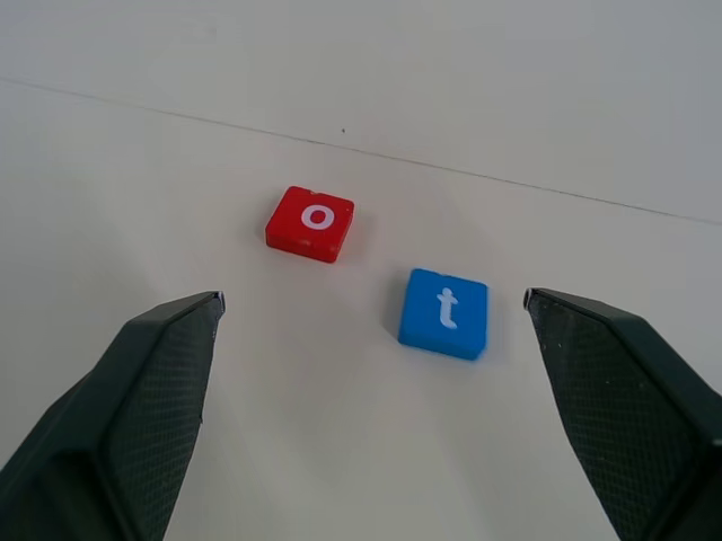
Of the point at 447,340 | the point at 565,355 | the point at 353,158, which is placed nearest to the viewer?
the point at 565,355

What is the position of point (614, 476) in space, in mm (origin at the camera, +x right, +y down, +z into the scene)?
(42, 33, 70)

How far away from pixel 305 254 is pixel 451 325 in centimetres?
7.2

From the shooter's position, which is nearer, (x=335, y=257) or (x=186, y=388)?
(x=186, y=388)

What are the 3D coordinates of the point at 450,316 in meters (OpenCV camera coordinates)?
(0.038, 0.018, 0.176)

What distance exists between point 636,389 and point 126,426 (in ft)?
0.241

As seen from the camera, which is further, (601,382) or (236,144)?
(236,144)

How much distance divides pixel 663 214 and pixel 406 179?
5.35 inches

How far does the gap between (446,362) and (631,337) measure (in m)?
0.104

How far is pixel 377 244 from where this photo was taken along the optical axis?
8.25 inches

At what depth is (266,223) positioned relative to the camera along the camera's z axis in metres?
0.214

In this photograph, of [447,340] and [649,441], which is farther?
[447,340]

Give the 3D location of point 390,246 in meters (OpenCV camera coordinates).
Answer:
(0.017, -0.011, 0.209)

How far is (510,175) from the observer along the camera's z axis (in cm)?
24.5

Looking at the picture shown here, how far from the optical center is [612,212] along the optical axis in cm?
22.9

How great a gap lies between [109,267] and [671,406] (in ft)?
0.666

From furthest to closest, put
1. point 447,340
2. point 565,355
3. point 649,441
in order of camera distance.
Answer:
1. point 447,340
2. point 565,355
3. point 649,441

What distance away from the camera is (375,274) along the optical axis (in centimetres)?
19.8

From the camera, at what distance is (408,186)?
0.236m

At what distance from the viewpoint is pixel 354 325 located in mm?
181

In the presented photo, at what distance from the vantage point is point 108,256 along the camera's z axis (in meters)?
0.199

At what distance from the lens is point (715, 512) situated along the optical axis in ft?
0.183

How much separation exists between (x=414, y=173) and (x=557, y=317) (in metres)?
0.165
